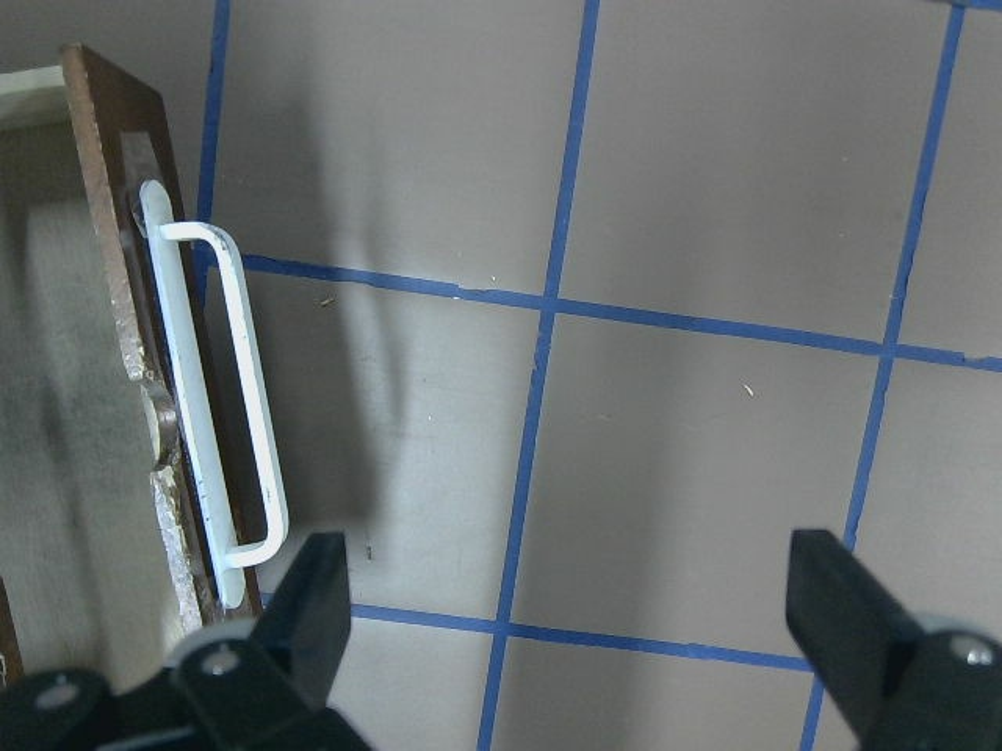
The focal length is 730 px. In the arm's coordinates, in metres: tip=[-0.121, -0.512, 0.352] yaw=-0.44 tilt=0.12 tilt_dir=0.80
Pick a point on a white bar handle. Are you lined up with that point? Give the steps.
White bar handle: pixel (252, 393)
Going straight down, the gripper lands at: (523, 381)
Error right in the picture ≈ -0.135 m
Error up in the picture ≈ 0.013 m
Picture right, in the arm's axes = (cos(yaw), sin(yaw)) = (cos(-0.44), sin(-0.44)) = (0.905, -0.426)
Picture up, in the arm's axes = (-sin(yaw), cos(yaw)) = (0.426, 0.905)
Move = error right × picture right + error up × picture up = -0.135 × (0.905, -0.426) + 0.013 × (0.426, 0.905) = (-0.117, 0.069) m
Target = tip + move = (-0.121, -0.512) + (-0.117, 0.069) = (-0.238, -0.443) m
Length of the move = √((-0.117)² + 0.069²) = 0.136 m
Lined up (within 0.02 m)? 0.136 ≥ 0.02, so no
